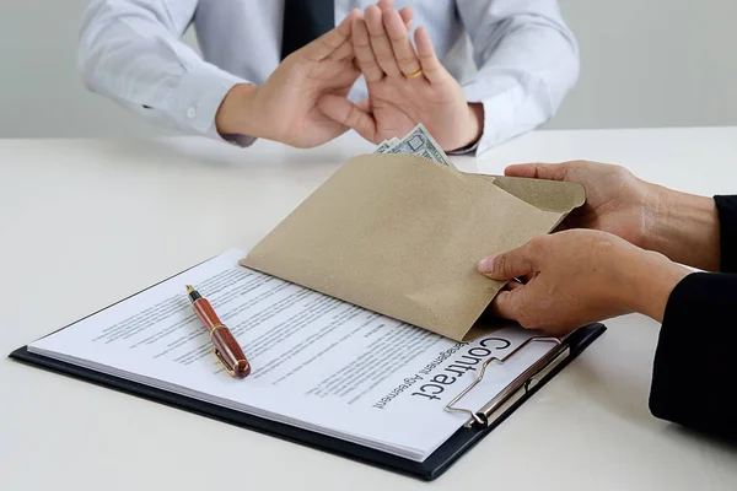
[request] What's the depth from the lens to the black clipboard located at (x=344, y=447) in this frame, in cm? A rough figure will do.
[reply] 89 centimetres
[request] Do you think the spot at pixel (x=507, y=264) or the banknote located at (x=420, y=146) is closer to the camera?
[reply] the spot at pixel (x=507, y=264)
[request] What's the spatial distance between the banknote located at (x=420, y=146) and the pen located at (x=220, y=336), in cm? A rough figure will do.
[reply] 29 centimetres
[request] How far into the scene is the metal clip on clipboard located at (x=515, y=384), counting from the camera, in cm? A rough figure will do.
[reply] 96 centimetres
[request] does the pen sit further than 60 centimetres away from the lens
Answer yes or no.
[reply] yes
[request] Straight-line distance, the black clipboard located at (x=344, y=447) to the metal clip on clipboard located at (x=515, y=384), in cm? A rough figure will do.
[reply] 13 centimetres
